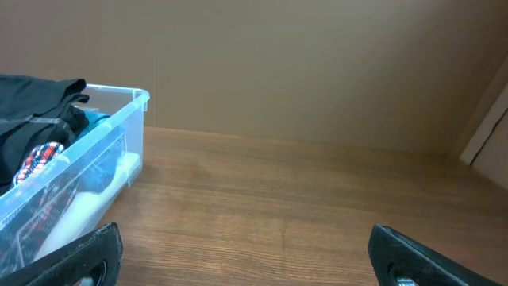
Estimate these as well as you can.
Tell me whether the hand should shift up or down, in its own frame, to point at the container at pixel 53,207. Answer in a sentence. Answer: For pointing at the container at pixel 53,207, the required vertical shift in the gripper frame is down.
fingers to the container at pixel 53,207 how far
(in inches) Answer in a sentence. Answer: The container at pixel 53,207 sits 9.4 in from the gripper's fingertips.
